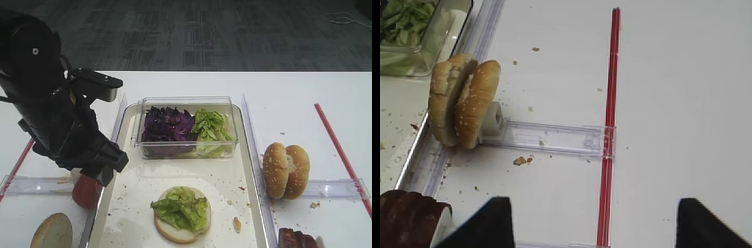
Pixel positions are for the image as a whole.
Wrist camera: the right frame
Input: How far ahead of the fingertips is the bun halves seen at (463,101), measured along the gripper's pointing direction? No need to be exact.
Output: 0.22 m in the pointing direction.
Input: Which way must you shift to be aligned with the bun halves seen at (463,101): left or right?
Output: Left.
